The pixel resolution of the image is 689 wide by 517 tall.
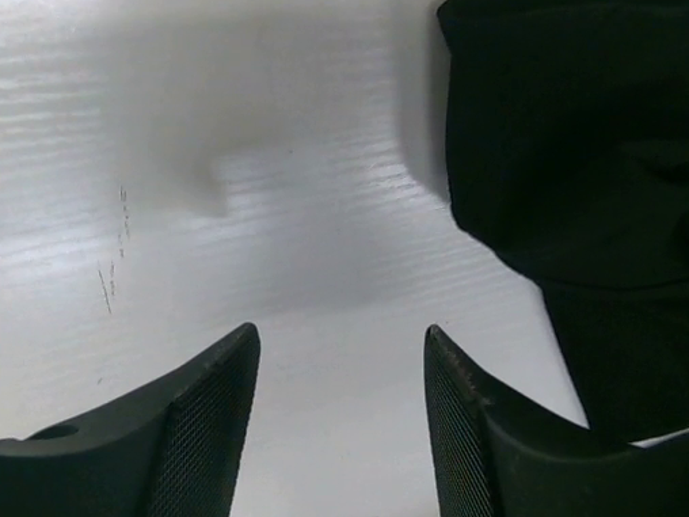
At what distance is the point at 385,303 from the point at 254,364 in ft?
0.271

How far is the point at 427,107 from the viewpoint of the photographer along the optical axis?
17.3 centimetres

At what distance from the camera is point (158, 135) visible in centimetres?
15.4

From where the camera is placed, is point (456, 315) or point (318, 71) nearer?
point (318, 71)

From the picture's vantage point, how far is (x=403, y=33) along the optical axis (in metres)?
0.158

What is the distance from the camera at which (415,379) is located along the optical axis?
0.793ft

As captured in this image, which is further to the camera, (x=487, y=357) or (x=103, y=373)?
(x=487, y=357)

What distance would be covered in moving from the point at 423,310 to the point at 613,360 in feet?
0.370

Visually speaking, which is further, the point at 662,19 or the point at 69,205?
the point at 662,19

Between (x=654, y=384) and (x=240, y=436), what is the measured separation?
0.239 metres

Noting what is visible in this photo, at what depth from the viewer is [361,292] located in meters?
0.206

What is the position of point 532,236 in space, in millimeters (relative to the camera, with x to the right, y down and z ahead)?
(72, -8, 202)

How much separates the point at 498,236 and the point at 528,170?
0.026m

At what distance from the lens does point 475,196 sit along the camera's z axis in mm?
191

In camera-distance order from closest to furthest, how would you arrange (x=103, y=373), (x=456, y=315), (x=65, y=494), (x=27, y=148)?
(x=65, y=494), (x=27, y=148), (x=103, y=373), (x=456, y=315)

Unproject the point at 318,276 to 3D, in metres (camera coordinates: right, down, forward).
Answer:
(-0.010, 0.007, 0.196)

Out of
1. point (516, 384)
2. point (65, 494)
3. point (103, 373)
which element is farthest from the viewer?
point (516, 384)

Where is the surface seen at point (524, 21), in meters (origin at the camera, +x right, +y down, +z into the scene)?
(0.055, -0.072, 0.161)

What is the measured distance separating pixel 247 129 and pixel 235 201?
0.078 ft

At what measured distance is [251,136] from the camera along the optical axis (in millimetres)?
162

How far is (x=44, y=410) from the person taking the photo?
194 millimetres

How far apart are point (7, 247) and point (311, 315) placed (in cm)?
10.1

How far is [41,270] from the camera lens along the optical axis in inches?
6.52
